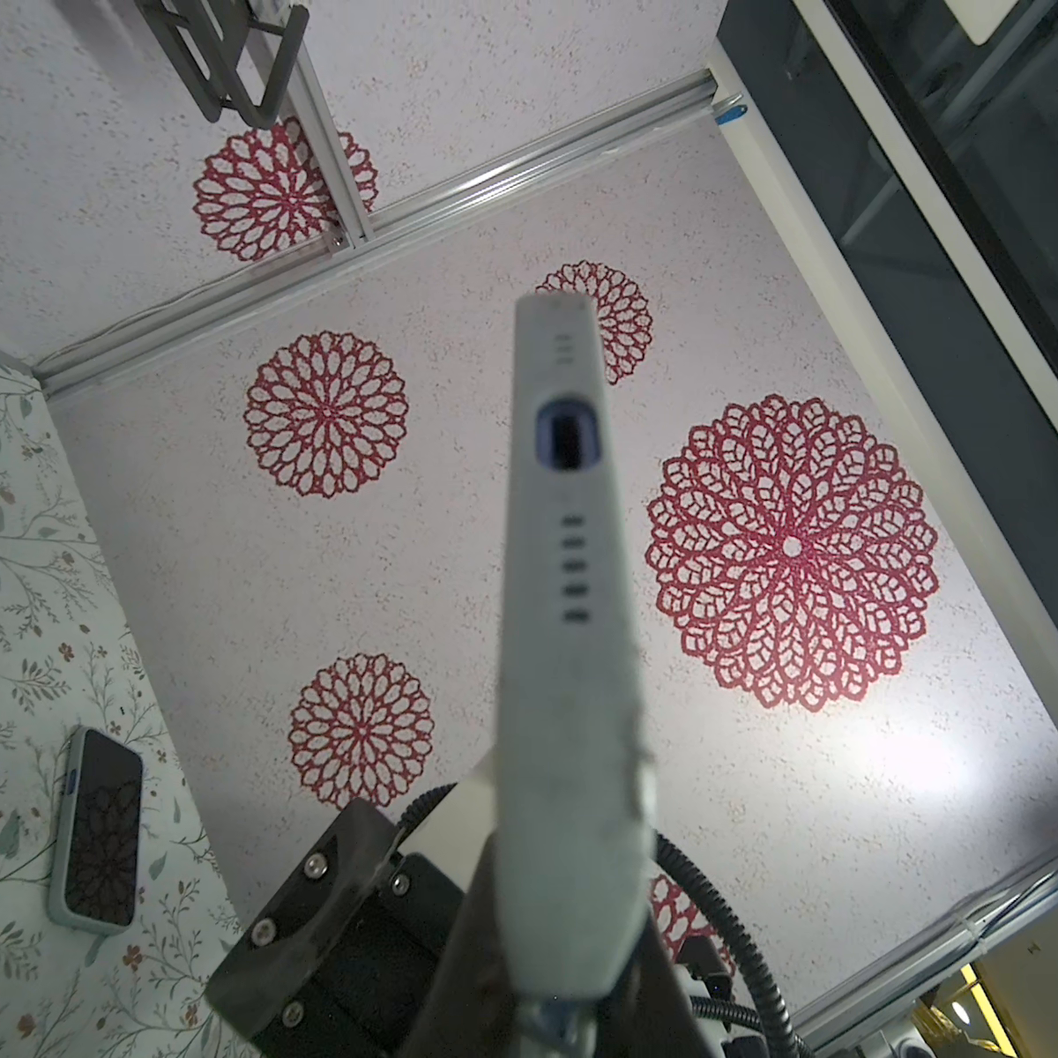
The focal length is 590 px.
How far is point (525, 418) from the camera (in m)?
0.081
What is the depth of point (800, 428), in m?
0.782
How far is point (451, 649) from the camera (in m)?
0.722
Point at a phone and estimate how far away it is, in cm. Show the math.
Pixel: (95, 857)
Endpoints: (57, 827), (139, 832)
Apparent size = sqrt((139 - 57)^2 + (832 - 827)^2) = 82 px
Real size ≈ 6.6 cm
Distance = focal length * real size / apparent size = 590 * 6.6 / 82 = 47.5 cm
